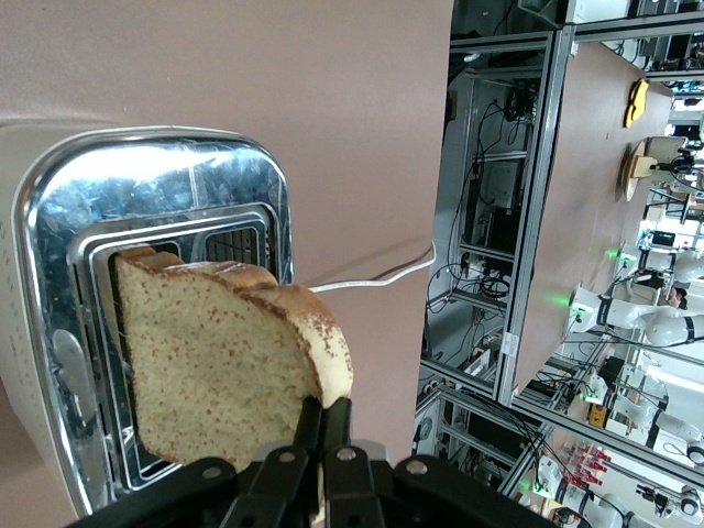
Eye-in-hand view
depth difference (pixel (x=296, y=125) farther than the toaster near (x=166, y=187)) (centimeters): 28
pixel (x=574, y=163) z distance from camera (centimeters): 142
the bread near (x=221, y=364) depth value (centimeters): 19
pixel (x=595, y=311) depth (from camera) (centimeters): 183
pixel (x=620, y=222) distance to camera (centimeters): 233
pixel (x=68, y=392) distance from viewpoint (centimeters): 20
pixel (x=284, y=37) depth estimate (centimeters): 45
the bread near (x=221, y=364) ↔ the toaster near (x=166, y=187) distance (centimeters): 9
